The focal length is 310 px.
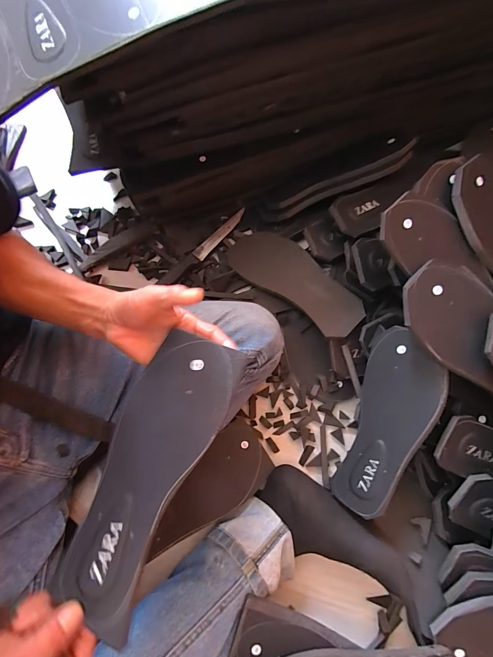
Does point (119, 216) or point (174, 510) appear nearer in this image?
point (174, 510)

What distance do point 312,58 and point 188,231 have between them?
31.7 cm

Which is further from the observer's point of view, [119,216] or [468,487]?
[119,216]

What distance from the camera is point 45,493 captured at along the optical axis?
351mm

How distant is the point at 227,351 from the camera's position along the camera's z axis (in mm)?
296

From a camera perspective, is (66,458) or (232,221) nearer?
(66,458)

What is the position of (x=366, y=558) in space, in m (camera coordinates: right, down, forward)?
(0.151, 0.291, 0.382)

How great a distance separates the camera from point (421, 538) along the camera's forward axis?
1.402 ft

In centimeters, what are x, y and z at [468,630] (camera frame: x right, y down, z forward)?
(27.6, 37.7, 37.5)

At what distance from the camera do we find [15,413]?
1.129ft

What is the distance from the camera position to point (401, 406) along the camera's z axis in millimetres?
412

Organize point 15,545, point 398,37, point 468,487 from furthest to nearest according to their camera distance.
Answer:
point 398,37
point 468,487
point 15,545

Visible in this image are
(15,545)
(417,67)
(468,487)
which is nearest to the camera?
(15,545)

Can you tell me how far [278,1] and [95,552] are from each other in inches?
22.64

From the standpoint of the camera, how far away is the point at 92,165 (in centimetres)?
51.6

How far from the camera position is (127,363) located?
0.392 meters

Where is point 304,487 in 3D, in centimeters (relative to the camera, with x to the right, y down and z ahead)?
(8.1, 22.4, 42.7)

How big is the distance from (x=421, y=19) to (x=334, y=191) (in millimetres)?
227

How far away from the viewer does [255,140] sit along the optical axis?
0.528 metres

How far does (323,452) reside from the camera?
1.590 ft

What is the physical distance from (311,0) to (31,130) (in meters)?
0.641

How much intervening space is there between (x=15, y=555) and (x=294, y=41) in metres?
0.680

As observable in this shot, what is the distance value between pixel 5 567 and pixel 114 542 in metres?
0.160
